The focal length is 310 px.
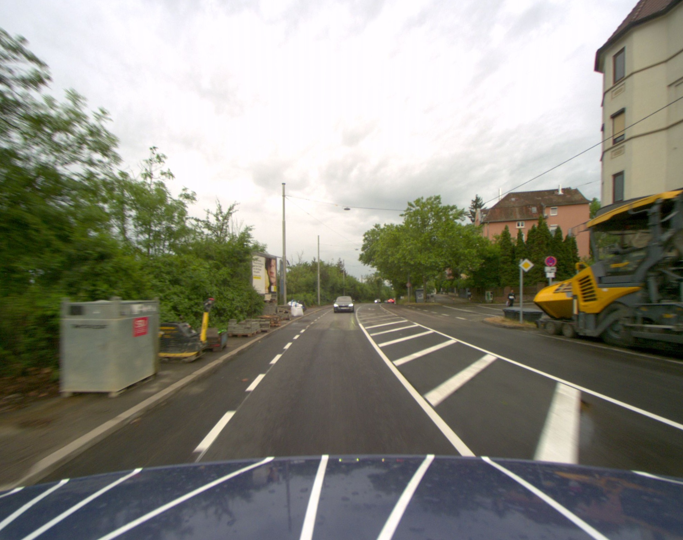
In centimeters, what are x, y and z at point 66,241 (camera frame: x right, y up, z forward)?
(-578, 58, 632)

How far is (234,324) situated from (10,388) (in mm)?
6806

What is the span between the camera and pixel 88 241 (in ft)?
22.6

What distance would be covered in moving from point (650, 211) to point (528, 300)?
2746 centimetres

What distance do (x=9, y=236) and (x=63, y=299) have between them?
1.63m

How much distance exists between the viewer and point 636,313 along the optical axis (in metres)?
8.22

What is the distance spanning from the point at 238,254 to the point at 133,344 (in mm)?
9868

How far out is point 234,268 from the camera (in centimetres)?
1467

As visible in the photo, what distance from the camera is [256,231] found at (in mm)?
14735

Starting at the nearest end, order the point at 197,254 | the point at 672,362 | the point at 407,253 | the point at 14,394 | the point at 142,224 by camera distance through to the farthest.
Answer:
the point at 14,394 < the point at 672,362 < the point at 142,224 < the point at 197,254 < the point at 407,253

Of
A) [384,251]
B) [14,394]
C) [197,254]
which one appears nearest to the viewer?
[14,394]

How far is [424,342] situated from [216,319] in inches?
311

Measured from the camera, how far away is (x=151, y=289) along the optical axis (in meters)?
9.31

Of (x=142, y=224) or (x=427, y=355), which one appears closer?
(x=427, y=355)

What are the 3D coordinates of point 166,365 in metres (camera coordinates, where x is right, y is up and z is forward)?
(-3.94, -2.12, 6.59)

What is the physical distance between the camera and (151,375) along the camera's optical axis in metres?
5.15

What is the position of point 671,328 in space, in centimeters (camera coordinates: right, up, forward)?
(745, -135, 737)

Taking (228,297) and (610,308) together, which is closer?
(610,308)

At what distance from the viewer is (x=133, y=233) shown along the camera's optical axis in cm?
1241

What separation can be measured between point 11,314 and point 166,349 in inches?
100

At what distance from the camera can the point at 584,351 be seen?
8535mm

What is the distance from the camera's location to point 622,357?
7.88 meters

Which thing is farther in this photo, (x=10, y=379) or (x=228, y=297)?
(x=228, y=297)
